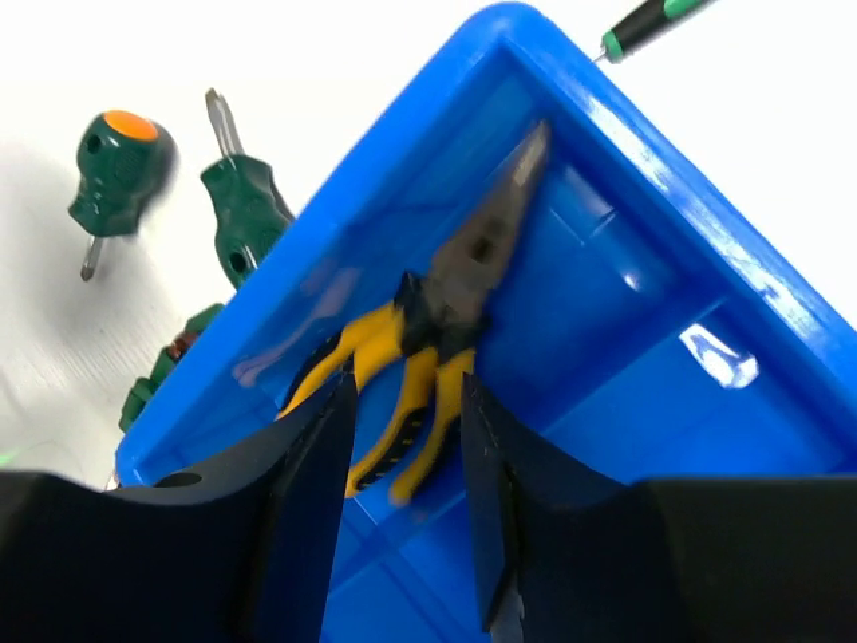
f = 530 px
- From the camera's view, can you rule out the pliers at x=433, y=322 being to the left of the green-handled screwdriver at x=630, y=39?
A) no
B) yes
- A
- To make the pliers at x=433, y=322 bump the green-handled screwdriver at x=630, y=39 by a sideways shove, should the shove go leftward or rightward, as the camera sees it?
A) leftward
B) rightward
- B
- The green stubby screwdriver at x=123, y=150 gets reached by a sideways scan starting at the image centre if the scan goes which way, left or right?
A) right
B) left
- B
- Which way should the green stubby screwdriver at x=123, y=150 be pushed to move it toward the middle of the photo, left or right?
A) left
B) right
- B
